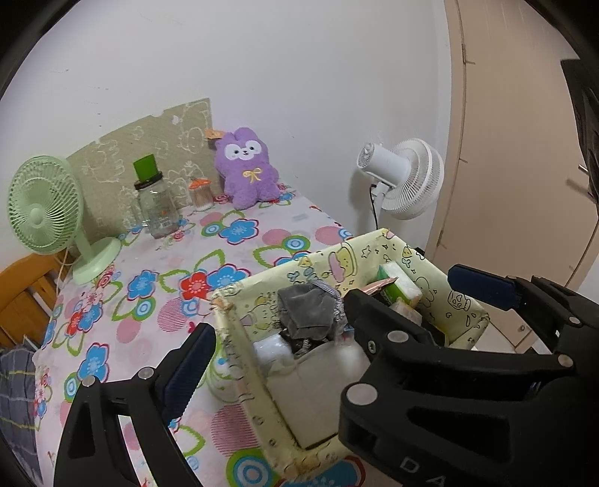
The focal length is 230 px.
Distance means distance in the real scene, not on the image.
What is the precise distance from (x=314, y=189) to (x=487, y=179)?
0.79m

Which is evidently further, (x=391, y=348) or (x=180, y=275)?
(x=180, y=275)

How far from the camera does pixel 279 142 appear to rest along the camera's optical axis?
1.990 feet

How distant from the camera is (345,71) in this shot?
53.8 centimetres

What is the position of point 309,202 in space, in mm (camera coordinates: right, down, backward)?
(18, -135, -514)

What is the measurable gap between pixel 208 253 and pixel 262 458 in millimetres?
341

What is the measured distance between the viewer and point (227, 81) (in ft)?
1.43

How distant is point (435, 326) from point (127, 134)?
714 millimetres

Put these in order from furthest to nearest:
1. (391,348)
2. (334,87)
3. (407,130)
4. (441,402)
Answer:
(407,130) > (334,87) > (391,348) > (441,402)

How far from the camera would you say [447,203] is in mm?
1009

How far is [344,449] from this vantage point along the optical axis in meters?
0.09

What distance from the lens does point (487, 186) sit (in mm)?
745

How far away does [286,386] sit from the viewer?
0.17 meters

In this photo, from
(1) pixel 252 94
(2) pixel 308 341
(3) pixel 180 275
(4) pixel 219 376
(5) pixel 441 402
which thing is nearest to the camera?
(5) pixel 441 402

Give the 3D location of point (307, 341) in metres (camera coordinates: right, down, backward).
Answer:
(0.005, 0.070, -0.194)

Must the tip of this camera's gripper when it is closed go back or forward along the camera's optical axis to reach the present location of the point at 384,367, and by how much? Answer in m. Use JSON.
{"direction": "back", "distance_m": 0.072}

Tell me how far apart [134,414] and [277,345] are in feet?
0.65

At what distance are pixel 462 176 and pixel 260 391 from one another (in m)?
1.19

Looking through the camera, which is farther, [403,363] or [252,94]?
[252,94]

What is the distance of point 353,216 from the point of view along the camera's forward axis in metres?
0.91

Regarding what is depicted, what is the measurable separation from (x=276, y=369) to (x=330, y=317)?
63 mm

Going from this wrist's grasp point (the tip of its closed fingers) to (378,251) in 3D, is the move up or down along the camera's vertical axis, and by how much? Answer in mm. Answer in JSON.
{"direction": "up", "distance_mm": 46}

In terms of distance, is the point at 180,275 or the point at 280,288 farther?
the point at 180,275

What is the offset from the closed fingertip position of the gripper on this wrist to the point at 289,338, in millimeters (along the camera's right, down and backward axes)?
(-12, 39, -82)

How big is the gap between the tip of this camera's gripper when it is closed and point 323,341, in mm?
73

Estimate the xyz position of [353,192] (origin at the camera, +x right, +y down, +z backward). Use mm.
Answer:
(197, -265, -839)

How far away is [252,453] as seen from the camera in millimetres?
157
